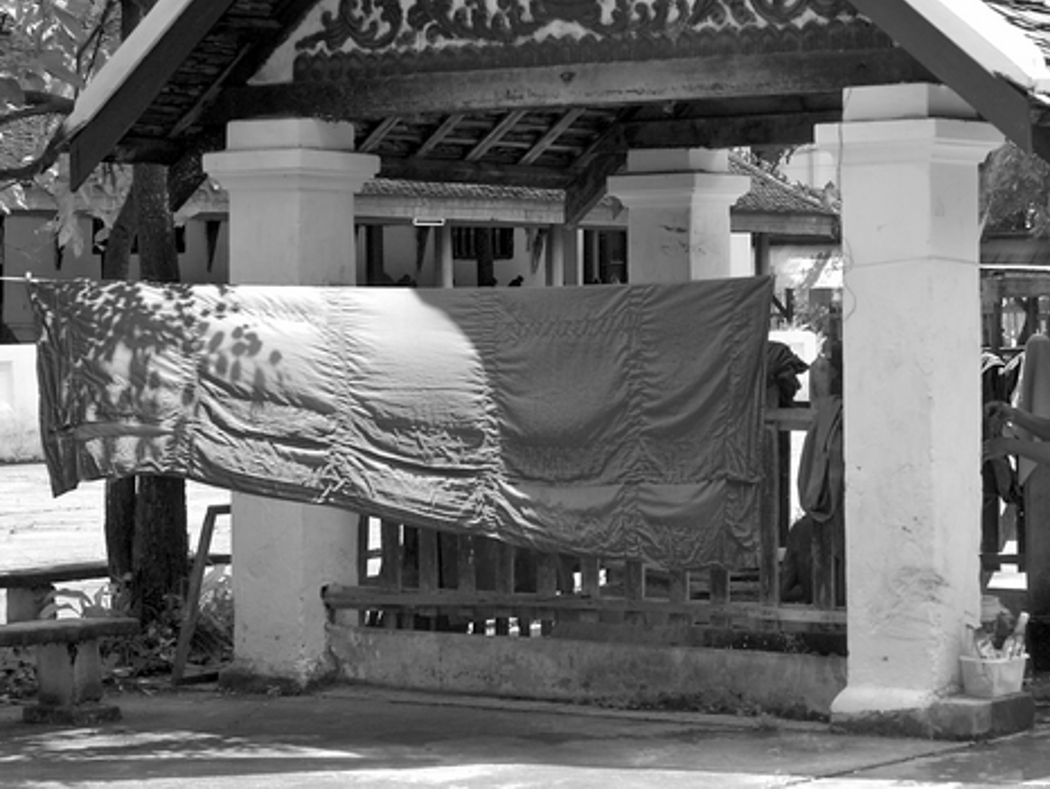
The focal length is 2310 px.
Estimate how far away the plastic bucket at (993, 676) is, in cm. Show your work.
Edges: (959, 676), (1024, 677)
Actual size: about 28.1 cm
Size in pixels = sqrt((1024 - 959)^2 + (677 - 676)^2) = 65 px
Distance from the camera = focal length * actual size / size in pixels = 2310 * 28.1 / 65 = 998.6 cm
